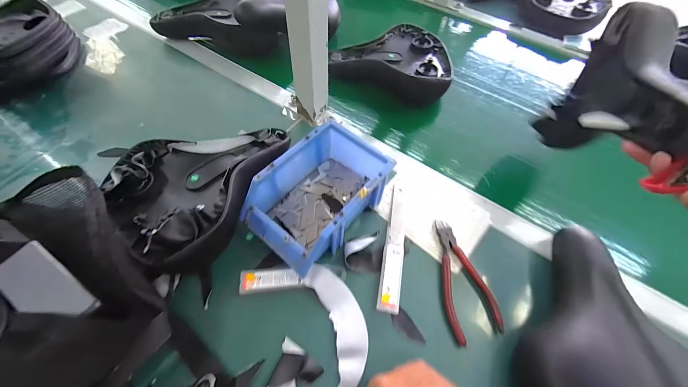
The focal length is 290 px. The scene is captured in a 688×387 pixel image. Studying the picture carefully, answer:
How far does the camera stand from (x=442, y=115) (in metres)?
0.632

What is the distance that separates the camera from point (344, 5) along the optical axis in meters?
1.100

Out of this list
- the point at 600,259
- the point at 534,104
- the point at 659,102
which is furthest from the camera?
the point at 534,104

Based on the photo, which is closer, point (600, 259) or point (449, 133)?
point (600, 259)

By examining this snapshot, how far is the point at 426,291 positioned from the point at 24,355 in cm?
40.1

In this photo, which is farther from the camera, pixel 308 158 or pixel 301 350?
pixel 308 158

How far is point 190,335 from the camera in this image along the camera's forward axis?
0.322 m

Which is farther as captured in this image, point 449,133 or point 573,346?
point 449,133

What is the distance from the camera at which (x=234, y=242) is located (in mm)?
375

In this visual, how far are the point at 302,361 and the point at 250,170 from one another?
235 millimetres

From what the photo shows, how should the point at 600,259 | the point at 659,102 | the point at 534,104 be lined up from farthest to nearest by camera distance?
the point at 534,104 → the point at 600,259 → the point at 659,102

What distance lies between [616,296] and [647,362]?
66 mm

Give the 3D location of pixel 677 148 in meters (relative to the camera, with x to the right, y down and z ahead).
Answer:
(0.301, -0.040, 0.261)

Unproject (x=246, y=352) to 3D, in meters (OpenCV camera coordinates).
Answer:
(-0.107, 0.174, 0.316)

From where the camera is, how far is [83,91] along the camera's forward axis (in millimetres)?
537

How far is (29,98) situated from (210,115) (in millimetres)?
349

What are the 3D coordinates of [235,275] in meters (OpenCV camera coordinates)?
(-0.136, 0.102, 0.364)

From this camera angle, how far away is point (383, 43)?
1.906 feet

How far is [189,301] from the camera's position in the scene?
1.115 ft

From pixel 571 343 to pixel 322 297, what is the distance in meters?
0.262

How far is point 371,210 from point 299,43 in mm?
252

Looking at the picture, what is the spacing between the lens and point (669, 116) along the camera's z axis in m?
0.265

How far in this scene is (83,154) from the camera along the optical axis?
1.523ft
